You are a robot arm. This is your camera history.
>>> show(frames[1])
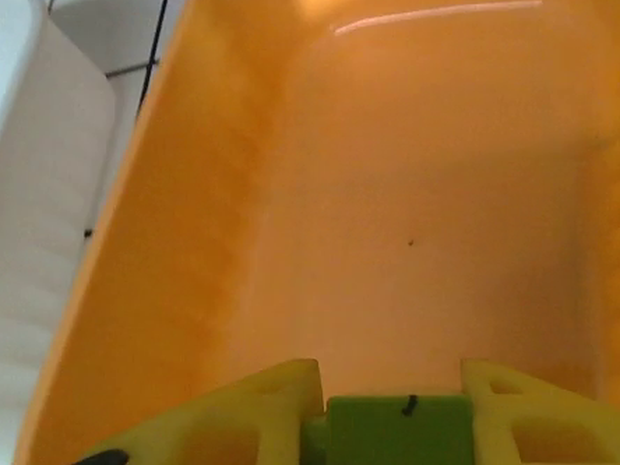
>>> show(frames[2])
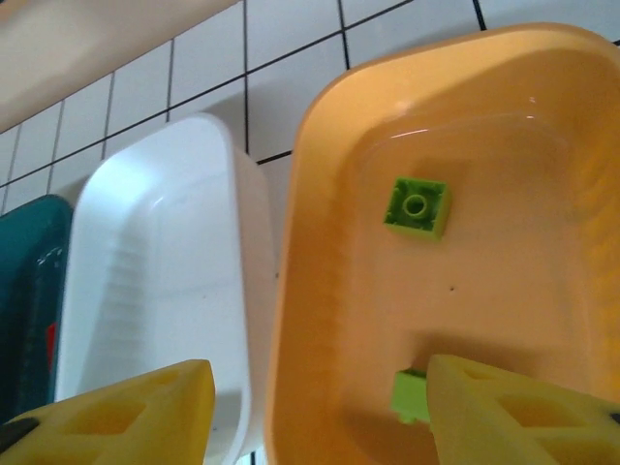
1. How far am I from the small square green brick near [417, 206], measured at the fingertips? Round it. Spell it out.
Sixteen centimetres.
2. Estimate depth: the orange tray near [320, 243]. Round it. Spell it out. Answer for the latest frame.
Twenty-four centimetres.
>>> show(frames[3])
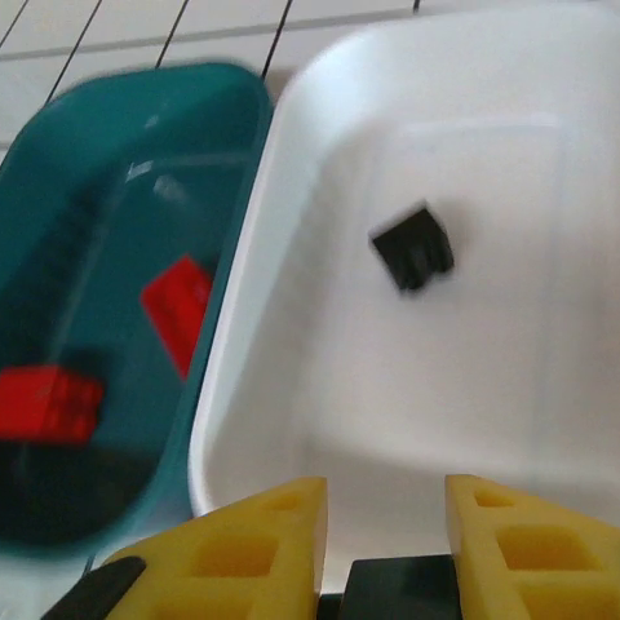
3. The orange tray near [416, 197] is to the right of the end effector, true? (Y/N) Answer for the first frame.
Y.
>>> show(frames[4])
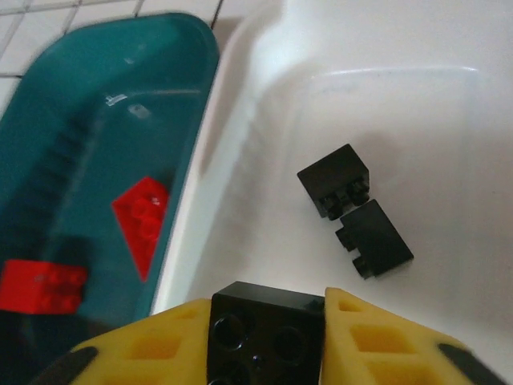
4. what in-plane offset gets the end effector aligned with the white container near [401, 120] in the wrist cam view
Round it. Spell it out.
Right by eight centimetres and up by three centimetres.
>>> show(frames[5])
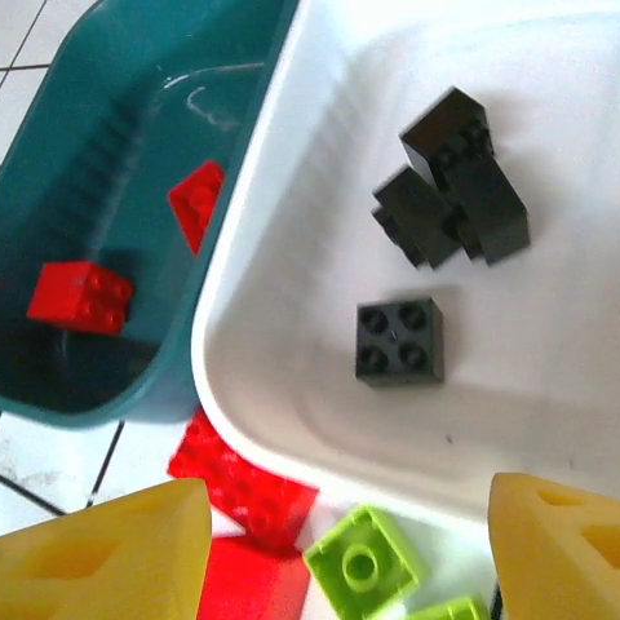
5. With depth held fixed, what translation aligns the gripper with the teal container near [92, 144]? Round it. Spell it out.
Left by fifteen centimetres and up by three centimetres.
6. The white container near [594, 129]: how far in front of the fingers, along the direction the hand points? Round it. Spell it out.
Sixteen centimetres.
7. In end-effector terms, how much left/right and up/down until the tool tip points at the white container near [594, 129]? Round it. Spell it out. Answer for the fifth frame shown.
Right by eleven centimetres and up by five centimetres.
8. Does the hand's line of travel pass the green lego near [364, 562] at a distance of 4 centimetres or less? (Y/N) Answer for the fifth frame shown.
N.
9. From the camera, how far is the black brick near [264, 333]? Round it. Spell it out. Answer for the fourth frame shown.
Eight centimetres.
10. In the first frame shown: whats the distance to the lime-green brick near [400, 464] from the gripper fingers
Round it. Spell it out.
Three centimetres.
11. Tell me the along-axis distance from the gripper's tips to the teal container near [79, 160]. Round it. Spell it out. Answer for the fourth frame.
Eighteen centimetres.
